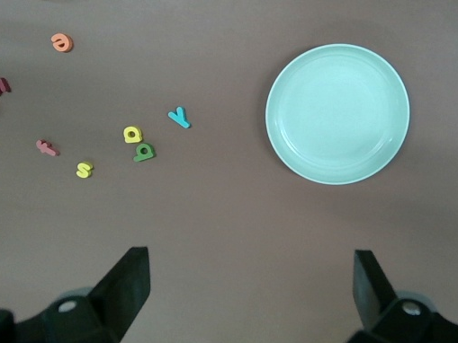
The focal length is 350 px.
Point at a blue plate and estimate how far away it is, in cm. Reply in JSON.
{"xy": [338, 107], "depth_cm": 50.0}
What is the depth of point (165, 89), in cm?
51.6
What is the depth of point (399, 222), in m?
0.537
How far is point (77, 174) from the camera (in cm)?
54.4
